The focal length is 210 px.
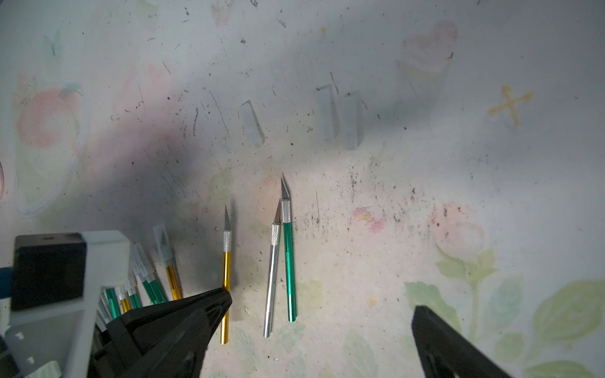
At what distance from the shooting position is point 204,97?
0.756ft

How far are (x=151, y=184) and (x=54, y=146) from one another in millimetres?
204

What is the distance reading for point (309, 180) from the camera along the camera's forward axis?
0.666ft

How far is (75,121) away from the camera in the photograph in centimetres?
30.1

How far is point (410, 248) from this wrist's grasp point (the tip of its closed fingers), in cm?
12.4

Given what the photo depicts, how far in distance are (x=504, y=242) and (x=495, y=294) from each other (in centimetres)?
3.9

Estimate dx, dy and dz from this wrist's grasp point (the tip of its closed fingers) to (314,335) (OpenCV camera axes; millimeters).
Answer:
(9, 83, 123)

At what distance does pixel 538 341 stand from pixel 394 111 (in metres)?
0.196

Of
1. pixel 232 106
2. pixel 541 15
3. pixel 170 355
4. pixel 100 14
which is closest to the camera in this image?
pixel 170 355

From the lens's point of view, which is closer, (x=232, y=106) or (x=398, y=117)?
(x=398, y=117)

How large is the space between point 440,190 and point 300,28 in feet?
0.584

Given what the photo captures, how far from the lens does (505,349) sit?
16.7 cm

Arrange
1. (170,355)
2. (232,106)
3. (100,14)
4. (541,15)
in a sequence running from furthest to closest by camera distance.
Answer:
1. (100,14)
2. (232,106)
3. (541,15)
4. (170,355)

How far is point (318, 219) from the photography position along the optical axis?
0.204m

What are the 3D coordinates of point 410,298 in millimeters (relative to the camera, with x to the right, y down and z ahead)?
(92, 83, 185)

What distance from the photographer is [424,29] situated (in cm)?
16.2

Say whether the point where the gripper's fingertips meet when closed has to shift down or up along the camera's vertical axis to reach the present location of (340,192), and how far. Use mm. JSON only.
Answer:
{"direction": "up", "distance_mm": 53}

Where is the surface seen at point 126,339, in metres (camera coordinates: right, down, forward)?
(-0.121, 0.090, 0.144)

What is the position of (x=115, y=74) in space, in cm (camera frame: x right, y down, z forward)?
(-23.9, -14.3, 26.8)

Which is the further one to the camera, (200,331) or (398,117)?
(398,117)

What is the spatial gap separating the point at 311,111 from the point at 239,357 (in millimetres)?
270

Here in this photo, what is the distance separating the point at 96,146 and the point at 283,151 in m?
0.280

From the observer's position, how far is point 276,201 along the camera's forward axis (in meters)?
0.216

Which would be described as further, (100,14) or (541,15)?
(100,14)

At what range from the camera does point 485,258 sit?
16.5cm

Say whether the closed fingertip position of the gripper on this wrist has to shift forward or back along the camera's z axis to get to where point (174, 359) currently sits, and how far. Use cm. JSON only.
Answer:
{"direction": "back", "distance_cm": 2.3}

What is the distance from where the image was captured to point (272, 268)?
221mm
